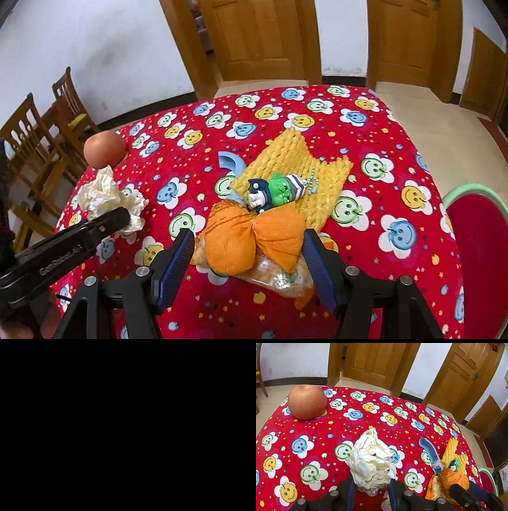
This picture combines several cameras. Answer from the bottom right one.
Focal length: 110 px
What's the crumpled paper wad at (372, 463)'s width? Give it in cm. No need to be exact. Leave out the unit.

4

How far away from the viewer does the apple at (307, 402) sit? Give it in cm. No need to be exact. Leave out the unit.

15

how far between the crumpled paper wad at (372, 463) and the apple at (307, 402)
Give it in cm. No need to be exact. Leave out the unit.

15

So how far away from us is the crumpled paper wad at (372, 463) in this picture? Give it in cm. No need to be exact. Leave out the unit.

10

